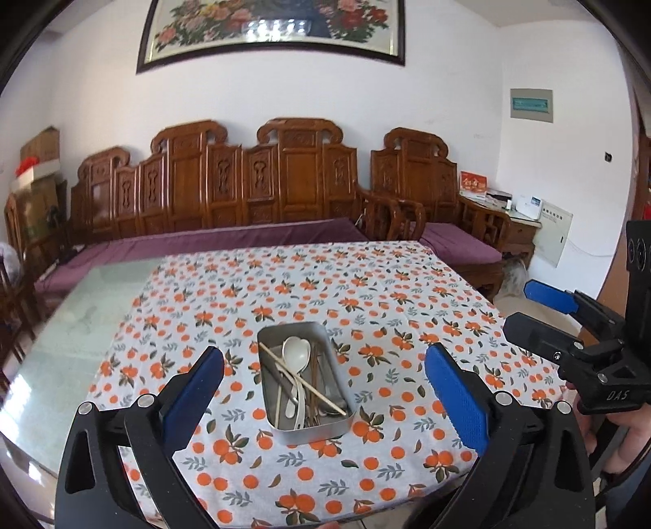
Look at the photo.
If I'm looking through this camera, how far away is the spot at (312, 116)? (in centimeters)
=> ~132.8 centimeters
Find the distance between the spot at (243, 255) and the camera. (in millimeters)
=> ~805 millimeters
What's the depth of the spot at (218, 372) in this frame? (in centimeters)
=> ~10.5 centimeters
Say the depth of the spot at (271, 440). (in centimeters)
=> ~29.7 centimeters
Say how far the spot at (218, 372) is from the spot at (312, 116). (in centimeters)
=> ~160.9 centimeters
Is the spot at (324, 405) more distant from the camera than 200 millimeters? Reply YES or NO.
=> YES
